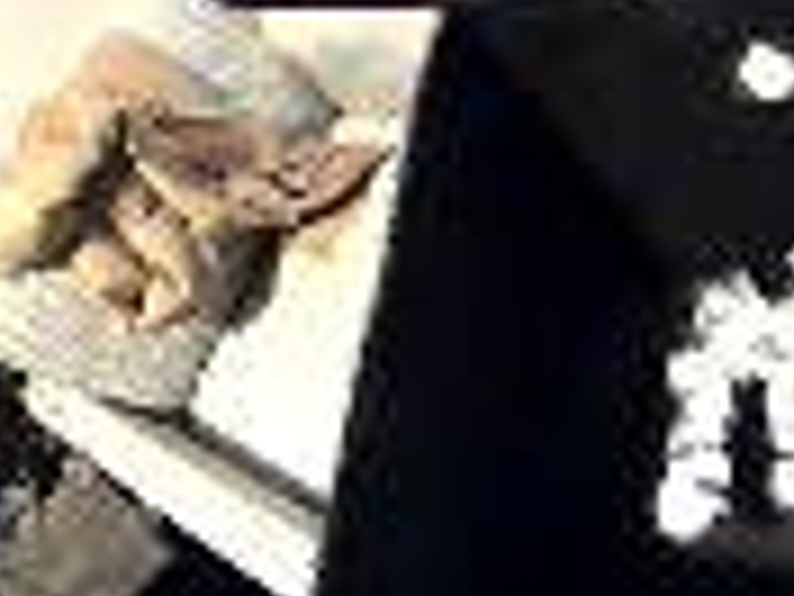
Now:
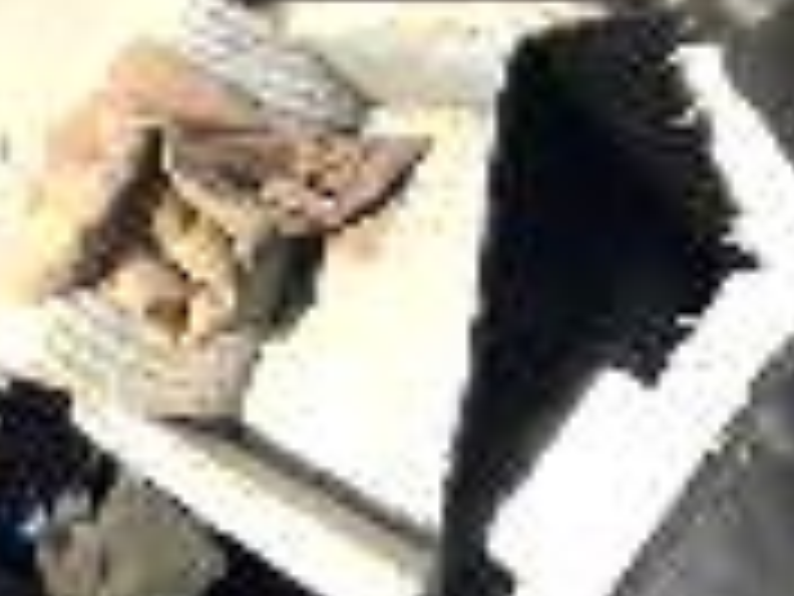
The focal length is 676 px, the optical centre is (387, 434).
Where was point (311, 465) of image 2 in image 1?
[261, 459]
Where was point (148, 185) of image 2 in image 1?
[113, 168]
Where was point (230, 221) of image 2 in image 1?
[191, 210]
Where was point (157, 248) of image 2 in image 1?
[117, 231]
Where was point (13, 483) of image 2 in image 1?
out of view
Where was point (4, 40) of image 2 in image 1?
out of view
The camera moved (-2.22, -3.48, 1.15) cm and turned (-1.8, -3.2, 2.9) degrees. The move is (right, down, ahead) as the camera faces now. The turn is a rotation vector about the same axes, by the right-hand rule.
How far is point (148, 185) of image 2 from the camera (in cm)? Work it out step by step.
Match in image 1: (113, 168)
Lens distortion: too large to triangulate
Depth by eye ≈ 82.9 cm
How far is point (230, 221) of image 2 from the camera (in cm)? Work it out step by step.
Match in image 1: (191, 210)
Lens distortion: too large to triangulate
Depth by eye ≈ 88.0 cm
